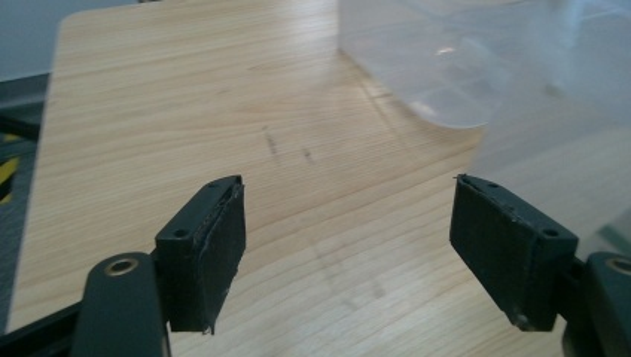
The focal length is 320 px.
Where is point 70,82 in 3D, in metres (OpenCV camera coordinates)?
(-0.208, -0.082, 0.272)

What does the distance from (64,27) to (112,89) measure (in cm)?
13.9

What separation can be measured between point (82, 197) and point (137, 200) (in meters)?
0.034

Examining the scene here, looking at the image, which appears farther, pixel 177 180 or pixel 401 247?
pixel 177 180

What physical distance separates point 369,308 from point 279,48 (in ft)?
0.835

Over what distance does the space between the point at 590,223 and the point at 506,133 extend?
5.5 centimetres

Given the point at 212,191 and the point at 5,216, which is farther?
the point at 5,216

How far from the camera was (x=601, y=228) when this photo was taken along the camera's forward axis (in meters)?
0.135

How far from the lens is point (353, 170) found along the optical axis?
0.705ft

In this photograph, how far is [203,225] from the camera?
73mm

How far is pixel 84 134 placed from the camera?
233 millimetres

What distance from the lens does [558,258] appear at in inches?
2.69

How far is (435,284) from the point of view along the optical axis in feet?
0.542

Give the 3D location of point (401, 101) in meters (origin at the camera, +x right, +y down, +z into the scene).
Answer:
(0.070, -0.063, 0.264)

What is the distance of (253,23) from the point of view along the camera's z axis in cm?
34.7

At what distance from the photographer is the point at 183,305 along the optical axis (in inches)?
2.78

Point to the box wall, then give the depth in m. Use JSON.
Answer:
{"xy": [462, 82], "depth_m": 0.280}

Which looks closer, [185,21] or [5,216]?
[185,21]
